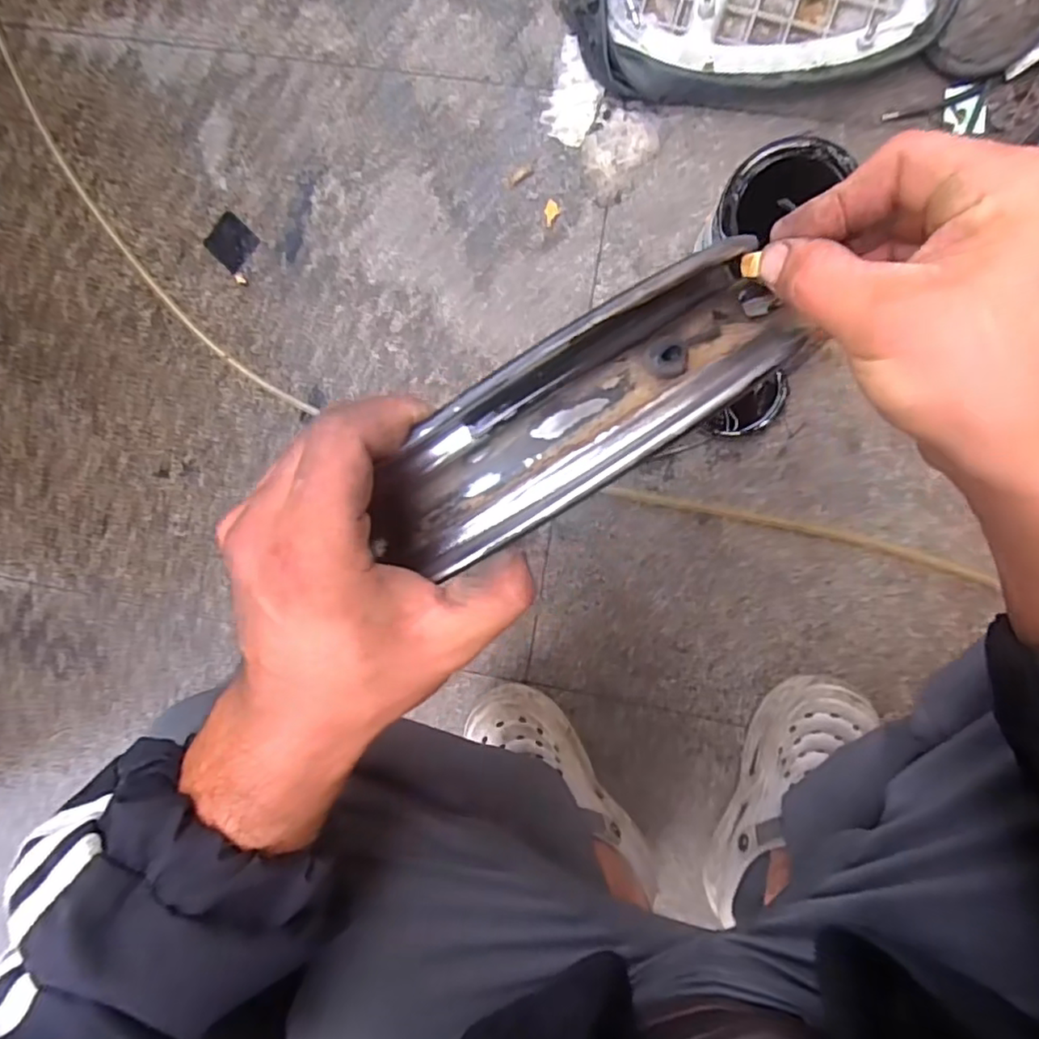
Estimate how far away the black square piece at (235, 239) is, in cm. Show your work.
Edges: (214, 225), (249, 258)
Actual span ≈ 5.2 cm
Span in the image = sqrt((249 - 214)^2 + (258 - 225)^2) = 48 px
Focal length ≈ 610 px
Distance from the camera = focal length * actual span / span in the image = 610 * 5.2 / 48 = 66.1 cm
